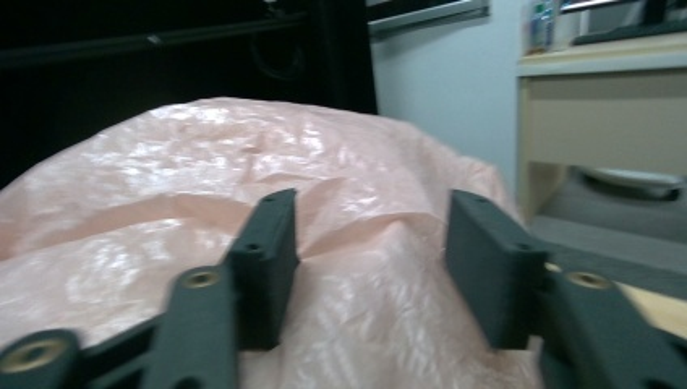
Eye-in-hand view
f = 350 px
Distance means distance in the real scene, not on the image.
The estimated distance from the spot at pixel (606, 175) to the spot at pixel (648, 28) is 2.1 feet.
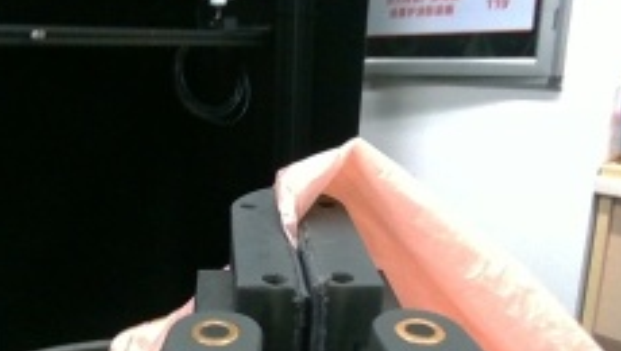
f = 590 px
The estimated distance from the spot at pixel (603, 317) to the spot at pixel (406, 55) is 2.8 feet.
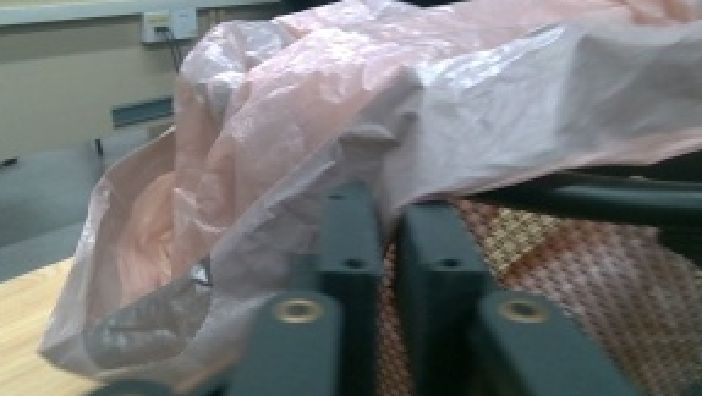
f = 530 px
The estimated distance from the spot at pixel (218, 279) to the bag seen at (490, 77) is 0.3 feet.
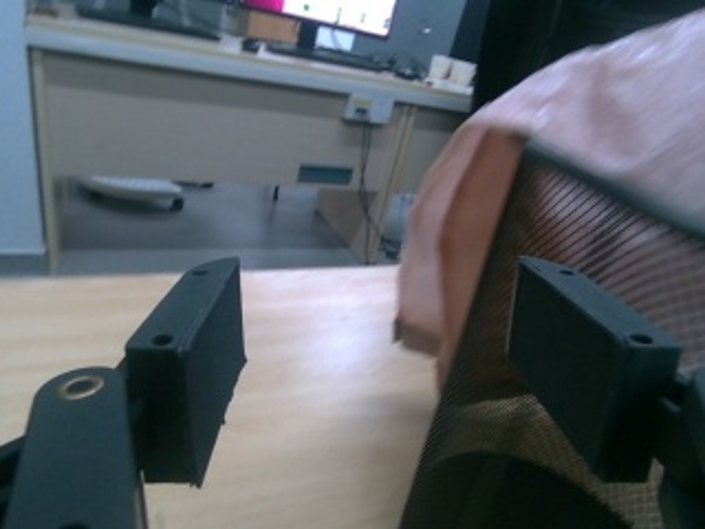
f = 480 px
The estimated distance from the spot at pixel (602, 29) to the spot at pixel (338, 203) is 3.9 feet.
